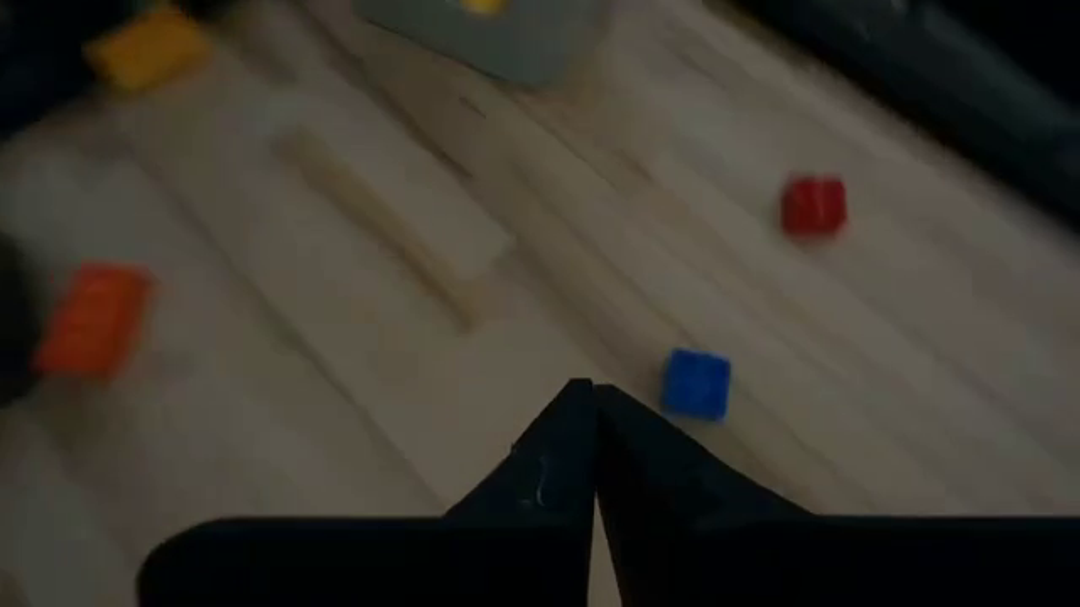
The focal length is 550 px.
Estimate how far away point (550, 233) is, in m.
0.347
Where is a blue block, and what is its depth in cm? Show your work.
Pixel: (696, 383)
Edge pixels: (661, 381), (730, 387)
Size in the image = √((730 - 661)² + (387 - 381)²) = 69 px
Real size ≈ 3.6 cm
Depth = focal length × real size / size in the image = 550 × 3.6 / 69 = 28.7 cm
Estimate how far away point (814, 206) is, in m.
0.329
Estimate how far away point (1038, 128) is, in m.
0.352
